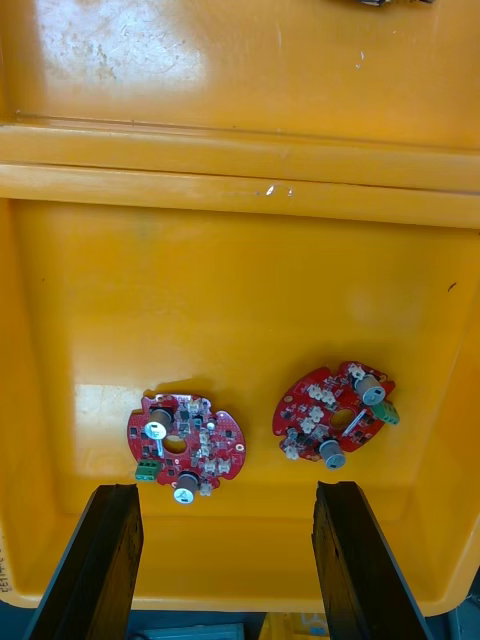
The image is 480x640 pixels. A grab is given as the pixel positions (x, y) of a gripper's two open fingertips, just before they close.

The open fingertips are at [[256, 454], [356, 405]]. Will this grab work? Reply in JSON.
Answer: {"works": false, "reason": "finger_hits_object"}

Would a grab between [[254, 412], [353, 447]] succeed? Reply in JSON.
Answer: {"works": true}

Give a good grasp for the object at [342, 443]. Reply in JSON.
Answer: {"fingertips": [[270, 390], [361, 445]]}

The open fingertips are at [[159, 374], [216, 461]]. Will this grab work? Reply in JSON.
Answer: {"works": false, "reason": "finger_hits_object"}

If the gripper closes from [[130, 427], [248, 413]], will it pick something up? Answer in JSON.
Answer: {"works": true}

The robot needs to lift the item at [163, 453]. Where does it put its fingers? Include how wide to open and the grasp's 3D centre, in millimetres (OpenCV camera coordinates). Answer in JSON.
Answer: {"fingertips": [[134, 447], [251, 443]], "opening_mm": 90, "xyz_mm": [-28, 103, 301]}

